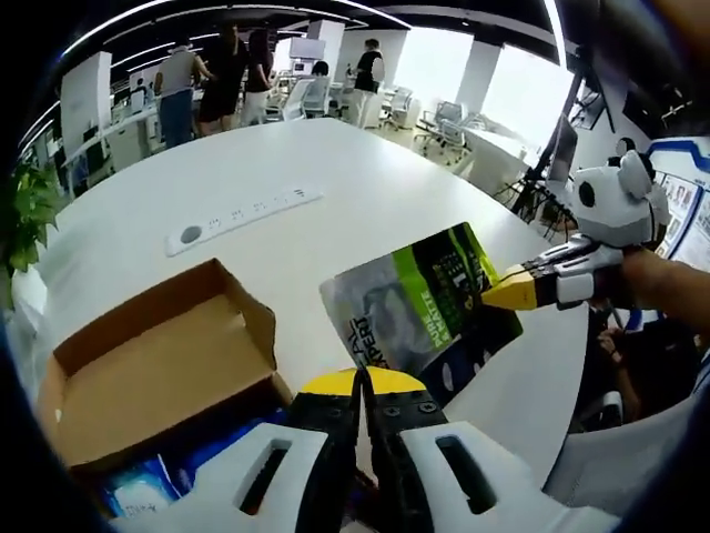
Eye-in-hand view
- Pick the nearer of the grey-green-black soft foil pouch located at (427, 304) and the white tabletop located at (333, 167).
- the grey-green-black soft foil pouch
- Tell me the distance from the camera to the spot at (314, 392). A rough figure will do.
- 80 mm
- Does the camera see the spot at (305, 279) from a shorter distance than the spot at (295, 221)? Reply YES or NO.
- YES
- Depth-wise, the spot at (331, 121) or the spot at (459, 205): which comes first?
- the spot at (459, 205)
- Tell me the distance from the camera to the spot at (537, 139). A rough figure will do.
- 2985 mm
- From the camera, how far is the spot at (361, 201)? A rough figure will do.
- 427 mm
